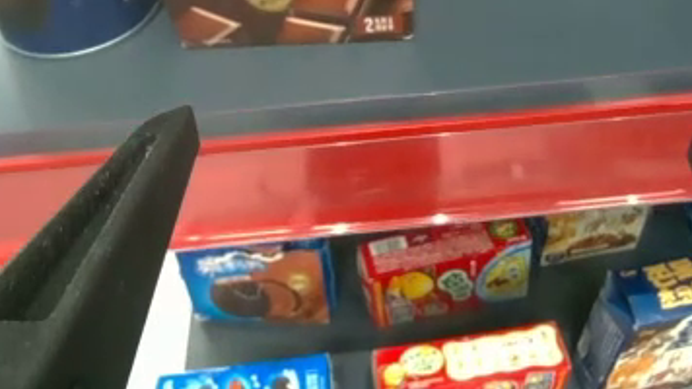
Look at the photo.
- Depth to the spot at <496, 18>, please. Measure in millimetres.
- About 239 millimetres
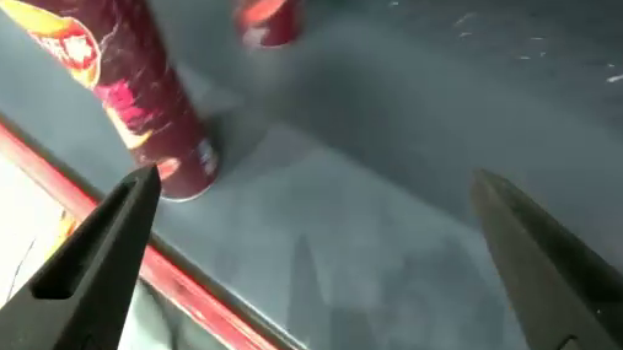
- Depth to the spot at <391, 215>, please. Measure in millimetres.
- About 320 millimetres
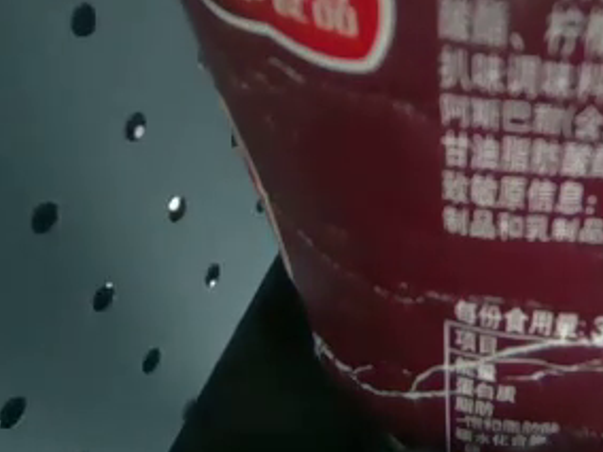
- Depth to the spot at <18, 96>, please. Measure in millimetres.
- About 118 millimetres
